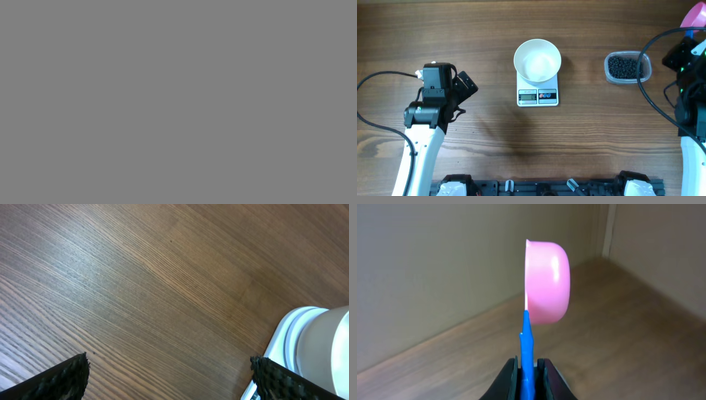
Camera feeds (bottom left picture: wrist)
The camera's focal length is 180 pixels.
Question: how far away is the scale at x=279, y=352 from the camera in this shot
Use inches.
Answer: around 11.1 inches

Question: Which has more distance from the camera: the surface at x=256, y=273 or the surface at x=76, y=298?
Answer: the surface at x=256, y=273

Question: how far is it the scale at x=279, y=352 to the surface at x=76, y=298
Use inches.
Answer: around 12.5 inches

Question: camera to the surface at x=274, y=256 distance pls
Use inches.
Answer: around 12.9 inches

